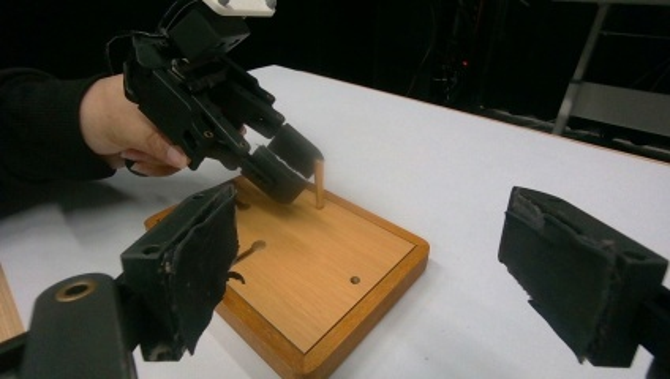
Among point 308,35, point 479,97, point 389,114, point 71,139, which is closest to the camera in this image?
point 71,139

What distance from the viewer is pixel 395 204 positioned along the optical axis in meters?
0.303

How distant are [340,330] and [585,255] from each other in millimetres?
132

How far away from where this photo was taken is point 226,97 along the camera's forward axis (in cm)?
25.0

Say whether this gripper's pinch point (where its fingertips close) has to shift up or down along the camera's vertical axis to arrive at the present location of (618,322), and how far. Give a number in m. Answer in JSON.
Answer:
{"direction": "down", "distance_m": 0.017}

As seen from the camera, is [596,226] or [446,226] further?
[446,226]

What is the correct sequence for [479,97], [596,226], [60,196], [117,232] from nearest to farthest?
[596,226] < [117,232] < [60,196] < [479,97]

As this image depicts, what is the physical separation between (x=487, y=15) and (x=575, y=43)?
0.556m

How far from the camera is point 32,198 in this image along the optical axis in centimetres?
31.3

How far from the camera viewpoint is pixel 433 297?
217 mm

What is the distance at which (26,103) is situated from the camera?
22.6 cm

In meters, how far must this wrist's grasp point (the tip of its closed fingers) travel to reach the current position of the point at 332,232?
0.131

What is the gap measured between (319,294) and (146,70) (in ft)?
0.538

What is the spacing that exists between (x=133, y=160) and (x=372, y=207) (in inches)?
7.49

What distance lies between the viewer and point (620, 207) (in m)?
0.295

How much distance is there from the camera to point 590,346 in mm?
70

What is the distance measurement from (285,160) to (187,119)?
0.229ft

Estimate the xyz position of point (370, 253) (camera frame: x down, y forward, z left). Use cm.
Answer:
(4.1, 22.3, -2.4)

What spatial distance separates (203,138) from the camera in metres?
0.211

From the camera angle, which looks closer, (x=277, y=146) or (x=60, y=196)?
(x=277, y=146)

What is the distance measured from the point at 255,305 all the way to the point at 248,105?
143mm

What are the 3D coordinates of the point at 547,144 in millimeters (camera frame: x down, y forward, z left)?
(-54, 402, -252)

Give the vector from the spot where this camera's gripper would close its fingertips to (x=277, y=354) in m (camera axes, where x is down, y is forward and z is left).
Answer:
(0.072, 0.054, 0.036)

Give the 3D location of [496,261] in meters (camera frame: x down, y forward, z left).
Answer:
(0.051, 0.243, -0.116)

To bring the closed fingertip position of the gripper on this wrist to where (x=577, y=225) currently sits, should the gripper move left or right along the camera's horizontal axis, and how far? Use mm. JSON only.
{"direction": "right", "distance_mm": 44}

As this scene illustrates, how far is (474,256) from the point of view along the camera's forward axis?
9.73 inches

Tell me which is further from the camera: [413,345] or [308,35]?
[308,35]
